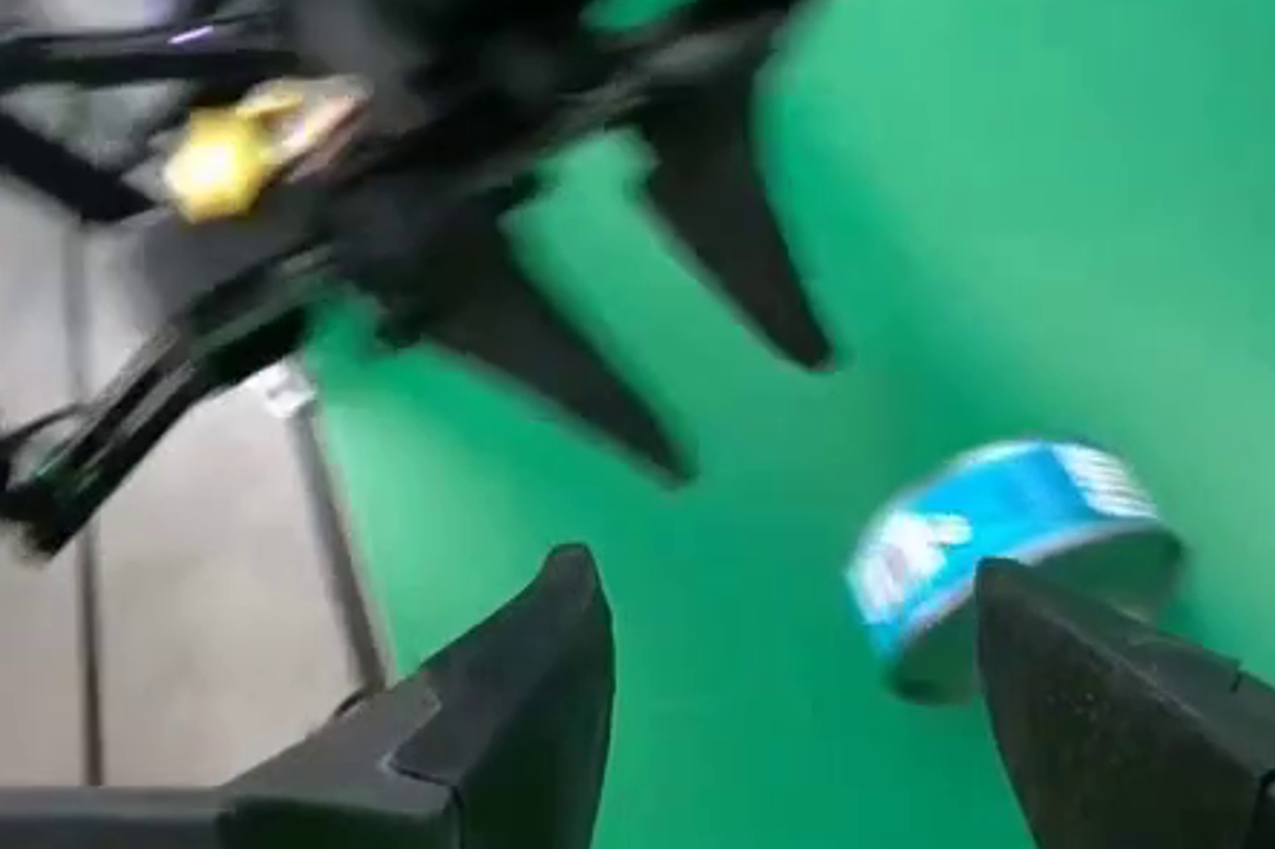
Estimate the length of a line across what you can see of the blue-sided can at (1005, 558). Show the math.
Real size ≈ 7.9 cm
Opposite edges: (861, 620), (1150, 497)
Size in the image = √((1150 - 861)² + (620 - 497)²) = 314 px
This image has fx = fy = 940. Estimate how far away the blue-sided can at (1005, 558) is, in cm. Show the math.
Distance from the camera = focal length × real size / size in the image = 940 × 7.9 / 314 = 23.6 cm
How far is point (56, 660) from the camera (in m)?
2.451
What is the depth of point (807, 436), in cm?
36.8
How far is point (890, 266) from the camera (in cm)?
37.8
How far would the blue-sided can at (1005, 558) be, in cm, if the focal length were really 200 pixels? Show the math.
Distance from the camera = focal length × real size / size in the image = 200 × 7.9 / 314 = 5.0 cm
